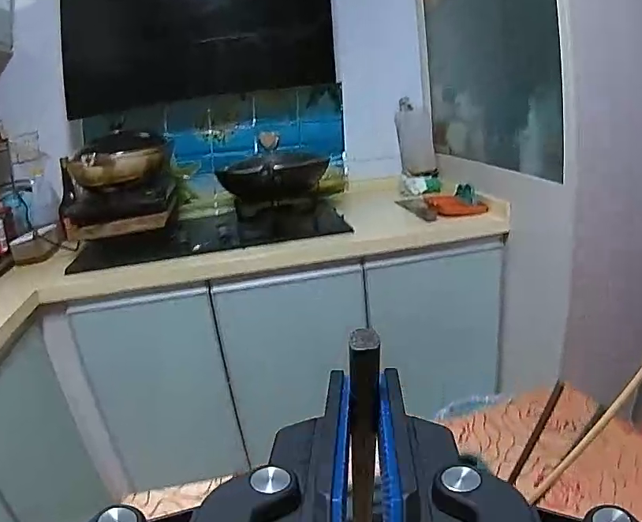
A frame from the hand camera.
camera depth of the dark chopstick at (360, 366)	10.4 centimetres.
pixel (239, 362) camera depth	117.1 centimetres.
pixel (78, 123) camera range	143.2 centimetres.
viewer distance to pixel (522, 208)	110.4 centimetres.
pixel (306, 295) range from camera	114.8 centimetres.
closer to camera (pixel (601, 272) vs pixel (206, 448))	Pixel (601, 272).
